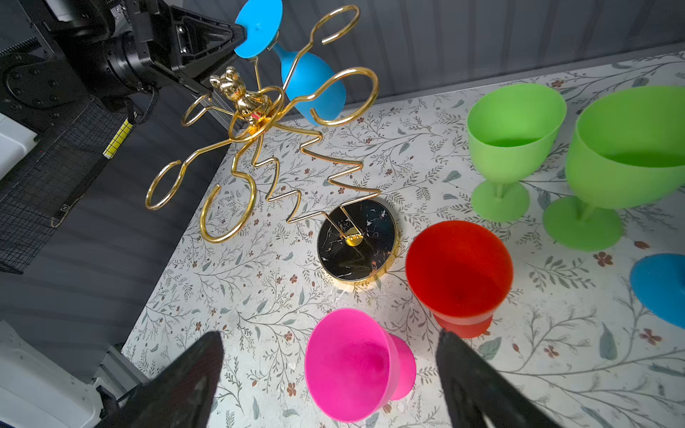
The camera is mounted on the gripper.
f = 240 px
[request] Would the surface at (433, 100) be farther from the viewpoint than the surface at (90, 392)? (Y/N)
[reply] Y
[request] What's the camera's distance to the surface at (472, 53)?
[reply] Maybe 483 millimetres.
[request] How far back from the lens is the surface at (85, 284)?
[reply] Close to 595 millimetres.
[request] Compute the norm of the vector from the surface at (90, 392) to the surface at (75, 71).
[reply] About 391 millimetres.
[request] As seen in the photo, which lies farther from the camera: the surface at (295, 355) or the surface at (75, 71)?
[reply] That's the surface at (295, 355).
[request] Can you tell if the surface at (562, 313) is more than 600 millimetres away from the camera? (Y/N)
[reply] N
